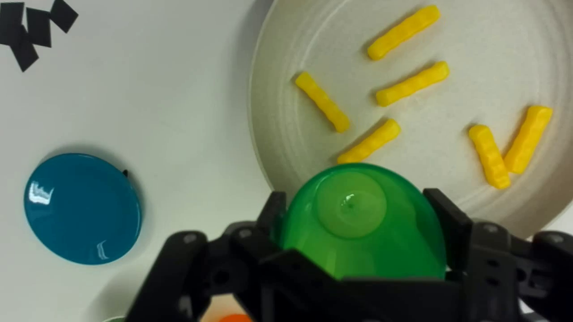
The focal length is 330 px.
Question: need width of the teal disc at column 83, row 209
Give it in metres. Format: JSON
Answer: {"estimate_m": 0.10}

Question: Find the distance between the cup at column 351, row 203 and the teal disc at column 83, row 209. Give it in metres. Format: JSON
Answer: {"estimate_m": 0.24}

Question: Which has the lower depth value, the cup at column 351, row 203 or the teal disc at column 83, row 209? Format: JSON
Answer: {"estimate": "cup"}

